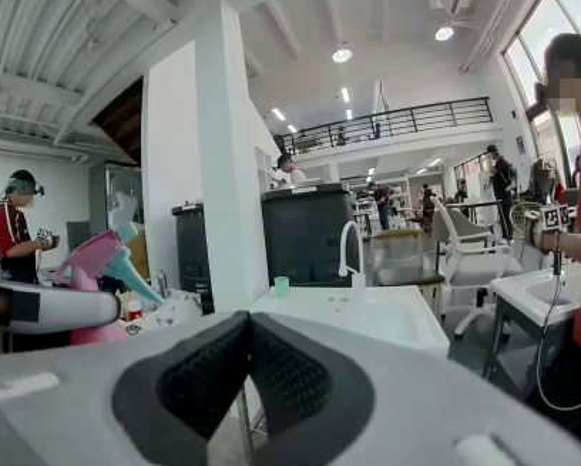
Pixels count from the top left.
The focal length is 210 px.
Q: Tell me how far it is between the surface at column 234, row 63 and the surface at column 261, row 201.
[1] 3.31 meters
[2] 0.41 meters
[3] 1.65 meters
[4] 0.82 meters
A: [4] 0.82 meters
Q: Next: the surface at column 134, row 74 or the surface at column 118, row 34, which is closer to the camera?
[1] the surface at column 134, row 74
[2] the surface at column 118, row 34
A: [2] the surface at column 118, row 34
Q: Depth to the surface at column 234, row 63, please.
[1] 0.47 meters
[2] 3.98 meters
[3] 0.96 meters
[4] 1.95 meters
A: [3] 0.96 meters
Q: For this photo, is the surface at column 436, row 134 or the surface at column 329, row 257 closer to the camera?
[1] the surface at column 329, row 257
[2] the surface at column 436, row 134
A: [1] the surface at column 329, row 257
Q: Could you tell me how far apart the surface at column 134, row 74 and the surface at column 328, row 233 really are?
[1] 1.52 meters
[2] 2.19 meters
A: [2] 2.19 meters
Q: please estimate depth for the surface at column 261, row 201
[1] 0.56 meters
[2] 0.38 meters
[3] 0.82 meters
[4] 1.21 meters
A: [4] 1.21 meters
